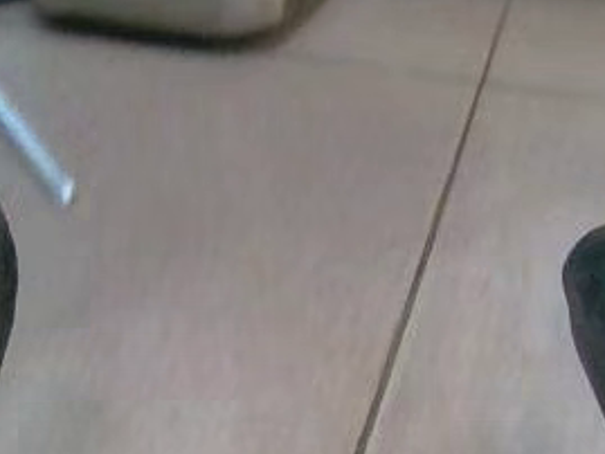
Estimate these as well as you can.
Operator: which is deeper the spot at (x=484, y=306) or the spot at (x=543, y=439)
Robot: The spot at (x=484, y=306)
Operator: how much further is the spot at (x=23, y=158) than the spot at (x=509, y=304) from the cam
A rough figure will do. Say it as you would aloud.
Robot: Two inches
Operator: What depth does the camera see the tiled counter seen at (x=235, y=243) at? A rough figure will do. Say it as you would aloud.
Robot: Ten inches
